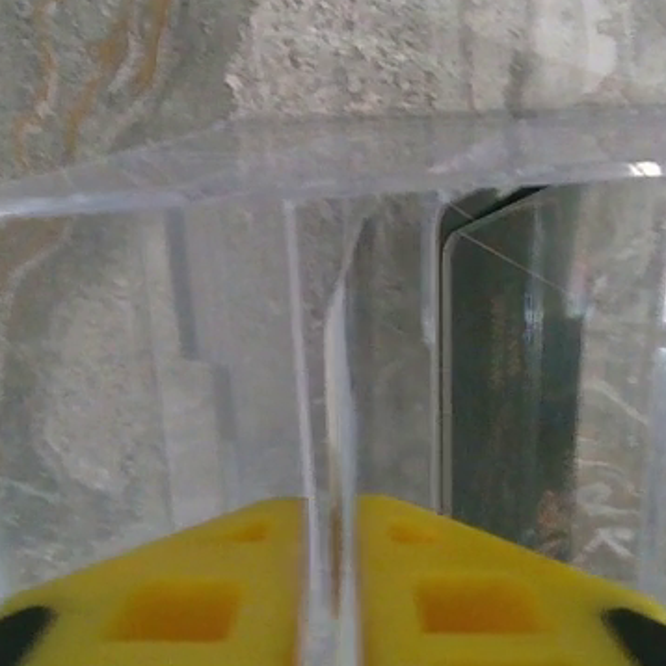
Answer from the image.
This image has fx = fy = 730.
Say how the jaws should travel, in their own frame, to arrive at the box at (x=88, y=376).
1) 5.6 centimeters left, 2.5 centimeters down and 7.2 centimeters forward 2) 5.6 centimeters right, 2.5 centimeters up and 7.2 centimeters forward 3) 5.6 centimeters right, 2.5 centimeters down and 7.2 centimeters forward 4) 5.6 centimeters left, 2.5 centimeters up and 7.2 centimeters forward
1
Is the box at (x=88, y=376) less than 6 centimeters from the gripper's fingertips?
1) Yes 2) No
2
